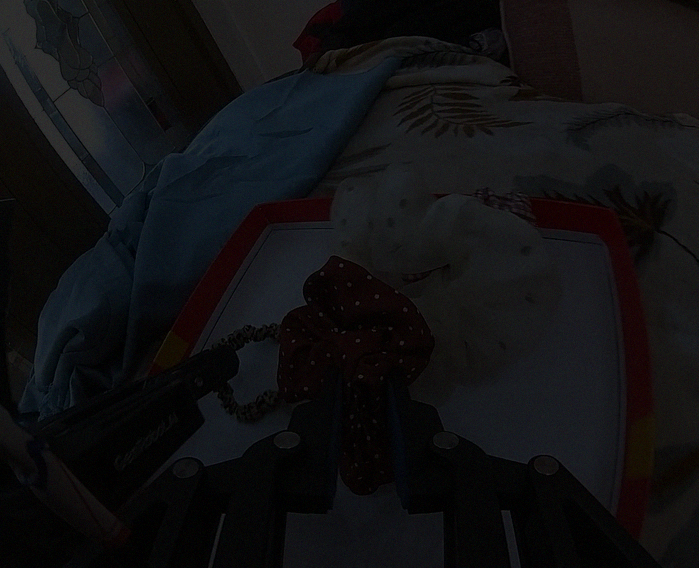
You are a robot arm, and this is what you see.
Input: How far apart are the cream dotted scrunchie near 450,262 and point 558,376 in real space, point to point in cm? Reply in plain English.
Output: 7.7 cm or so.
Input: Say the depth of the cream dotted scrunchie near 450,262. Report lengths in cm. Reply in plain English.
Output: The depth is 13.2 cm.
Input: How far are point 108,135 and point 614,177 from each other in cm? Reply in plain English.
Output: Roughly 103.2 cm in a straight line.
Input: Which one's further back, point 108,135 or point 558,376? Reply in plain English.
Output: It would be point 108,135.
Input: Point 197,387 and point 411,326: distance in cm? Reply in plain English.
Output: That's roughly 9.8 cm.
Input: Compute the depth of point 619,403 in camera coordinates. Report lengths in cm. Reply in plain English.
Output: I'd estimate 10.7 cm.
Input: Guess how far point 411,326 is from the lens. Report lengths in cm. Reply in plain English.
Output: Maybe 11.7 cm.
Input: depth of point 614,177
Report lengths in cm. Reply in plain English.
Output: 19.4 cm, roughly.
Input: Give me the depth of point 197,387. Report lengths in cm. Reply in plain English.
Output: That's 13.4 cm.
